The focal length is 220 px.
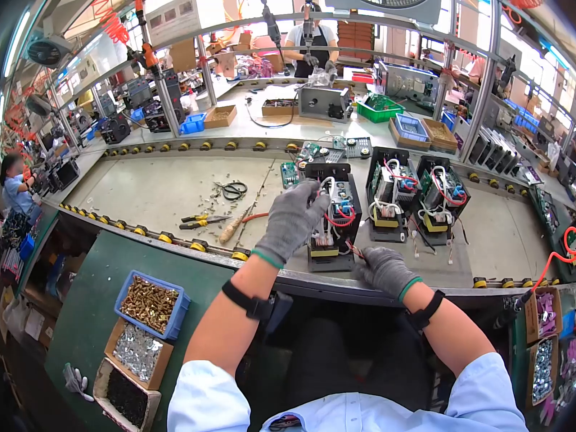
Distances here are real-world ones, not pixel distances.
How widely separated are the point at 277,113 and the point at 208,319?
41.17 inches

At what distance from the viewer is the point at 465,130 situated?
0.76m

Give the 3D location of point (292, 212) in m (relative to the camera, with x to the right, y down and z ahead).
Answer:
(0.007, -0.006, 0.345)

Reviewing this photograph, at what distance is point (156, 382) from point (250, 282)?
1.198 feet

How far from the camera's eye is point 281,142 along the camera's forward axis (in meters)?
0.96

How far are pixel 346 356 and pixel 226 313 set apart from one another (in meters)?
0.46

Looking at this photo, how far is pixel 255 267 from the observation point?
321 mm

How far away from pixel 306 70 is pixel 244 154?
1099mm

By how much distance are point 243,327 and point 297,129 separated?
96.2 centimetres

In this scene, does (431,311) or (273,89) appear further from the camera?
(273,89)

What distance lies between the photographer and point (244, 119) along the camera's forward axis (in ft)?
3.62

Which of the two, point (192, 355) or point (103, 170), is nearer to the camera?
point (192, 355)

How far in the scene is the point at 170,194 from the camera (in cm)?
88.1

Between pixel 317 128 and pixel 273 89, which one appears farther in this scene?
pixel 273 89

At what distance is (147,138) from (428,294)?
1596 millimetres

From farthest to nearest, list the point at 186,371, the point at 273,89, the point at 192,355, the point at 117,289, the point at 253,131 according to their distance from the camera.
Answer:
the point at 273,89, the point at 253,131, the point at 117,289, the point at 192,355, the point at 186,371

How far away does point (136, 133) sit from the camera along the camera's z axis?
1.28m

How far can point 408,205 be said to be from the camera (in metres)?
0.53

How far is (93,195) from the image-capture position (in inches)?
37.64

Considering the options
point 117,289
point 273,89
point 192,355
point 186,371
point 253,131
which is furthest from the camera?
point 273,89

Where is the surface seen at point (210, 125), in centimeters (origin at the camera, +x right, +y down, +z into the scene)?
(-42.0, -49.3, 107.4)

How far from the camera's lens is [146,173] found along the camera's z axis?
102.5 centimetres

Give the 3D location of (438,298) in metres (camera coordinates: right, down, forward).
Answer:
(0.280, 0.152, 0.320)
